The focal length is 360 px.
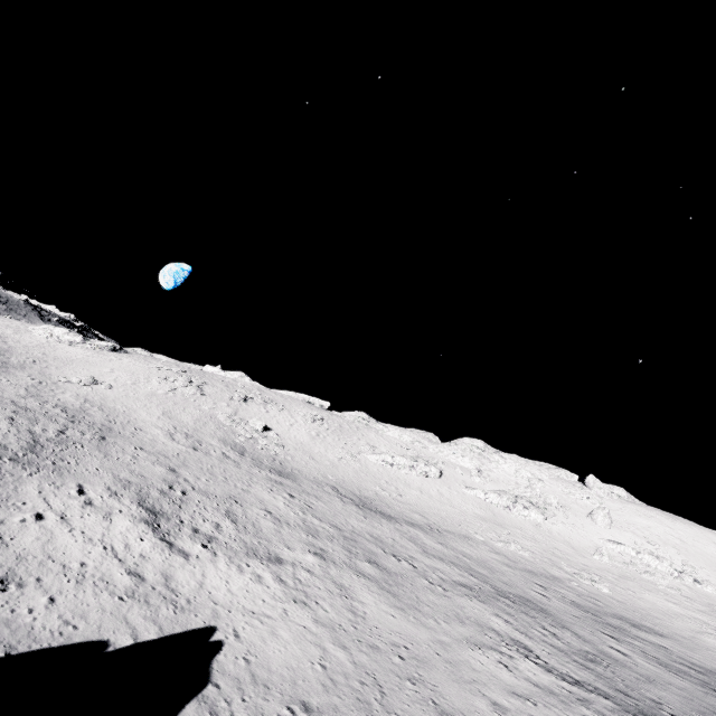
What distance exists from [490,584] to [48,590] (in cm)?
2704

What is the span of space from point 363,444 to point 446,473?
1485 centimetres

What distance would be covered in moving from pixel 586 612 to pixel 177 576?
103ft

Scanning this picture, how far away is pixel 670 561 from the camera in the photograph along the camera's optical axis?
45.0m

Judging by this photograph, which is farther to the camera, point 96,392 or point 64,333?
point 64,333

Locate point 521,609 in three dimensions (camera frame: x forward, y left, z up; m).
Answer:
(23.86, -10.92, -16.74)

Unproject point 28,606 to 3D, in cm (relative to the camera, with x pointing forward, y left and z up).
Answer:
(1204, 1108, -837)

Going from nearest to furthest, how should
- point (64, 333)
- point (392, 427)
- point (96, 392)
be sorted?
point (96, 392)
point (64, 333)
point (392, 427)

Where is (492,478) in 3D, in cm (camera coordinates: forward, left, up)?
(6262, -2358, -2104)

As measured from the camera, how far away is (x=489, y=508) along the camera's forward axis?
51.5 metres

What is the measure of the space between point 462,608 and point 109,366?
55897mm

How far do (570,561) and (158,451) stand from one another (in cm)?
4617

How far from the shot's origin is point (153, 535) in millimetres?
18906

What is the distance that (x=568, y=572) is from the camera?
127 feet

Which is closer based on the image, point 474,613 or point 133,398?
point 474,613

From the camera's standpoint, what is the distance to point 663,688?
18.4 m

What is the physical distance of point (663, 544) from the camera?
49312mm

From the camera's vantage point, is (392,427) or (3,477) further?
(392,427)

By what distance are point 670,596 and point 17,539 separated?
55985mm

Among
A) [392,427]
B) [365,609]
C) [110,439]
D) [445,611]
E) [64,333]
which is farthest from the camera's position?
[392,427]

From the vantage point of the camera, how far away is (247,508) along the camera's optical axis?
26.1 m

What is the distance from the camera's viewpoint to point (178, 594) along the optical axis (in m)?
15.3

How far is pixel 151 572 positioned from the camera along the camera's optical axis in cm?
1617
